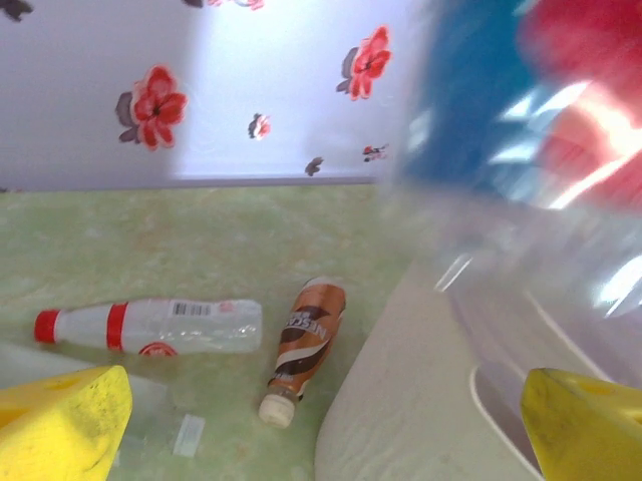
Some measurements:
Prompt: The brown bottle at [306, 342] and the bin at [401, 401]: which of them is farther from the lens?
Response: brown bottle

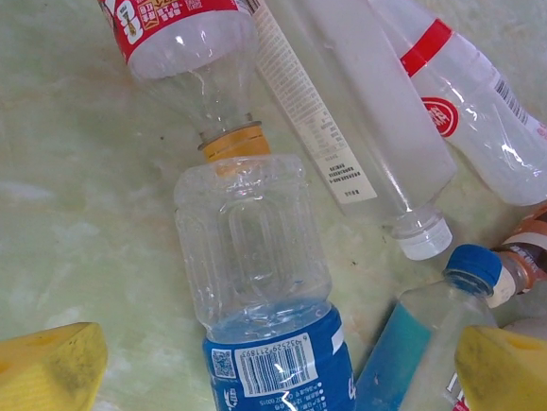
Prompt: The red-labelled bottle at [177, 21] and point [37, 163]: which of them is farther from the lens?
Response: point [37, 163]

